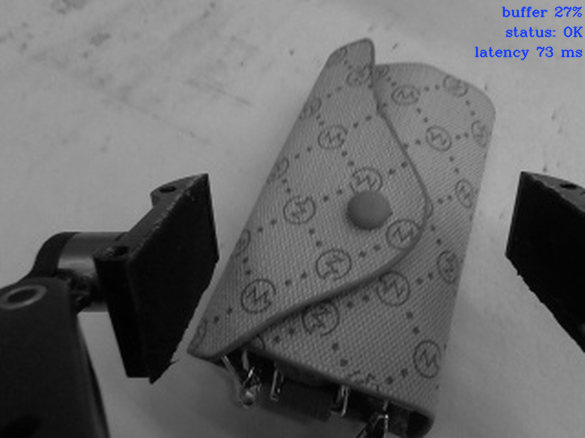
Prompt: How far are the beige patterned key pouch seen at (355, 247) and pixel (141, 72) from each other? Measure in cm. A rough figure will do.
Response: The distance is about 13 cm.

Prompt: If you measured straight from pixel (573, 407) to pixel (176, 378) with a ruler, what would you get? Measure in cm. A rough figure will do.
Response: I get 11 cm.

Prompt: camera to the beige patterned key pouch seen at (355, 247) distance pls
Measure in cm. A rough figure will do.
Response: That's 9 cm.

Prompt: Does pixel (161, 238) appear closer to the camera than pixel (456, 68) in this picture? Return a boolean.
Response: true

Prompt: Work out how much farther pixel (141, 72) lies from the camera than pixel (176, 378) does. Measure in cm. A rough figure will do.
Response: It's 6 cm deeper.

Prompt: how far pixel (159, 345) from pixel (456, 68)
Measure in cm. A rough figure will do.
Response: I'd say 15 cm.

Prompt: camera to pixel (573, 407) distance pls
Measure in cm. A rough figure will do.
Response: About 10 cm from the camera.

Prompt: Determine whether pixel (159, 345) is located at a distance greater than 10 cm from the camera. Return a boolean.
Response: false

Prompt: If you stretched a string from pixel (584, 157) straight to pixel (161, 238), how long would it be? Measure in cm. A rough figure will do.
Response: Around 15 cm.

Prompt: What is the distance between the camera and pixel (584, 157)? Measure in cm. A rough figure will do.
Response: 14 cm, roughly.

